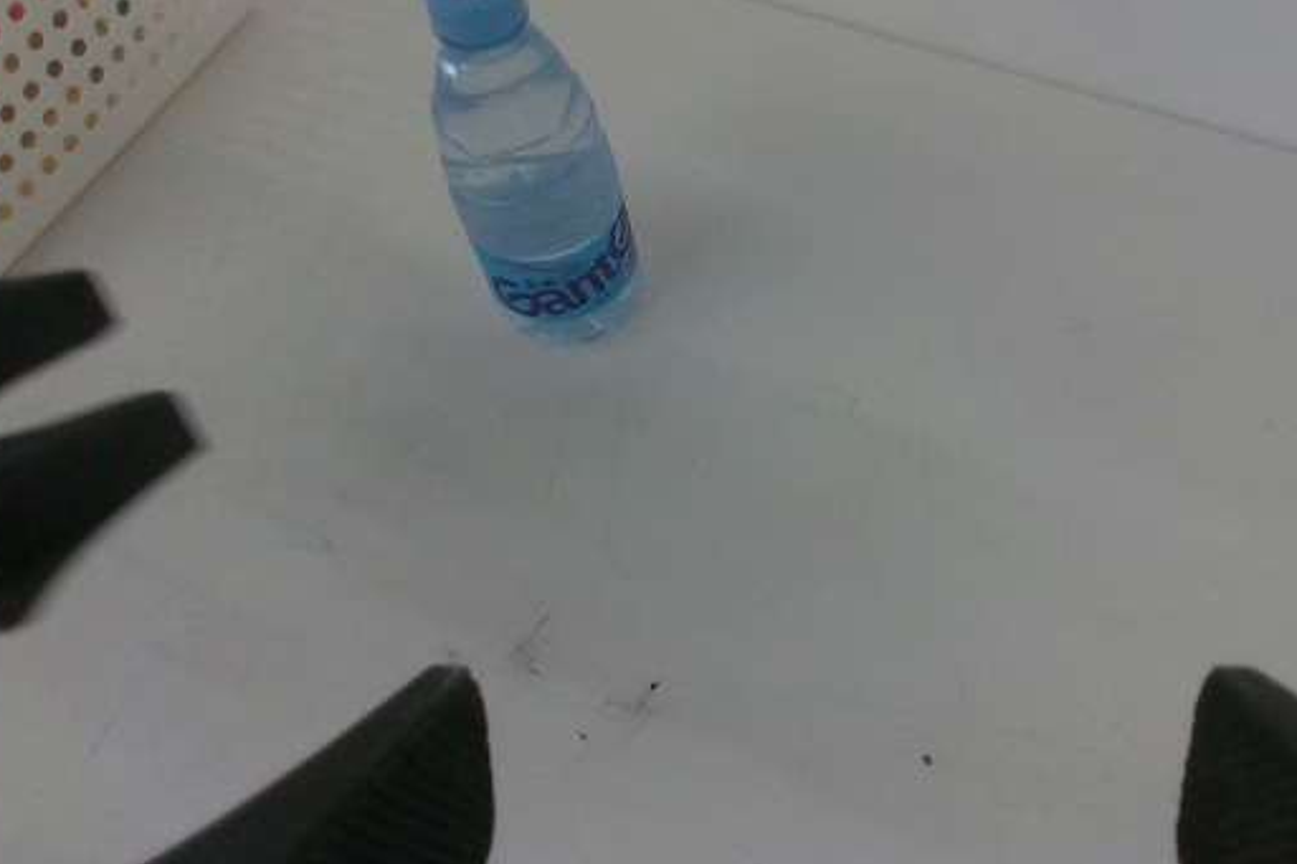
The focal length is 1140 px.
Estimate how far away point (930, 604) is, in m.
0.436
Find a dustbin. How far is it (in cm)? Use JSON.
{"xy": [67, 95], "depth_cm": 53.3}
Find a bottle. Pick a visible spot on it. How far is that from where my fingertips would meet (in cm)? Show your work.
Where the fingertips would meet: pixel (827, 763), depth ~ 11.9 cm
Bottle: pixel (538, 183), depth ~ 42.3 cm
Ahead = object depth - fingertip depth = 42.3 - 11.9 = 30.4 cm
Right of the fingertips ~ -8.8 cm
Down from the fingertips ~ -13.2 cm
Total distance = sqrt(ahead**2 + right**2 + down**2) = sqrt(30.4**2 + (-8.8)**2 + (-13.2)**2) = 34.3 cm
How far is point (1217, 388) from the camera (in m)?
0.488
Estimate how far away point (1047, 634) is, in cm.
42.8
